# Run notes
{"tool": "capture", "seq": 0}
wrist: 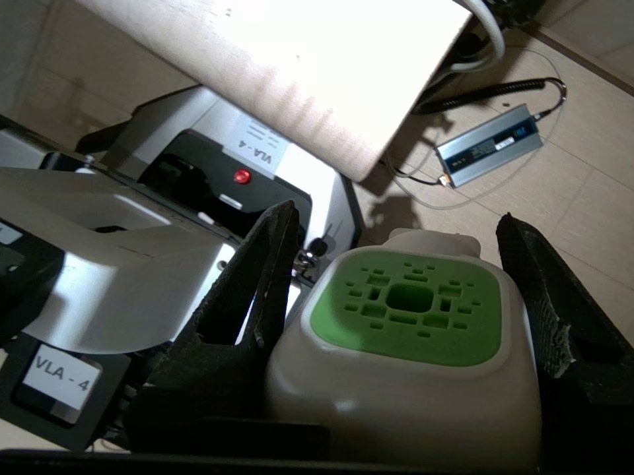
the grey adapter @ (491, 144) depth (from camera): 88.7 cm
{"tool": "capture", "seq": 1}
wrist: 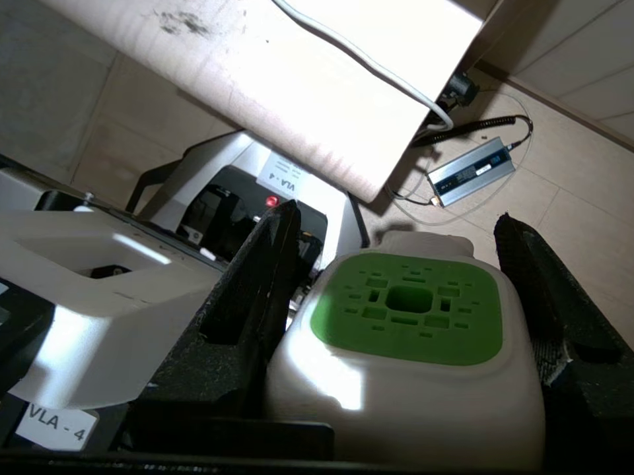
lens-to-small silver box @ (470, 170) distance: 108.0 cm
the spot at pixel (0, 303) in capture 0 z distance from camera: 22.3 cm
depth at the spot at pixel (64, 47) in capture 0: 96.3 cm
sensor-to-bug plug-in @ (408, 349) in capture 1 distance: 8.1 cm
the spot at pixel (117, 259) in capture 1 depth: 42.1 cm
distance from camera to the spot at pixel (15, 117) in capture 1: 121.9 cm
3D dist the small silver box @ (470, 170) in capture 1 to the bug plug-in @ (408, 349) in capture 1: 108.8 cm
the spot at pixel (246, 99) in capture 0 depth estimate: 25.8 cm
